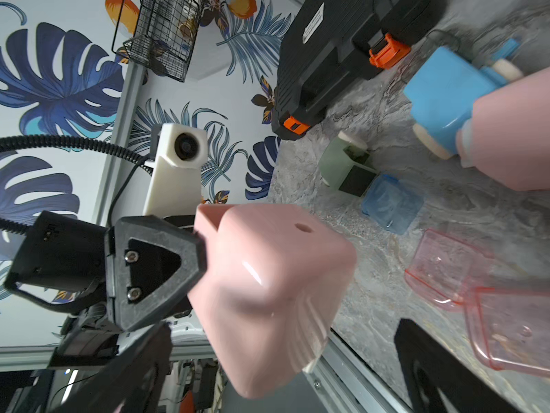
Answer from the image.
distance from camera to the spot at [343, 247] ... 4 in
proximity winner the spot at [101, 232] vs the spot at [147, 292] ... the spot at [147, 292]
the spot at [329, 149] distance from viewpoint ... 14 in
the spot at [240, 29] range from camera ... 27 in
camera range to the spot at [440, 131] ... 8 in
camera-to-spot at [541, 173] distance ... 6 in
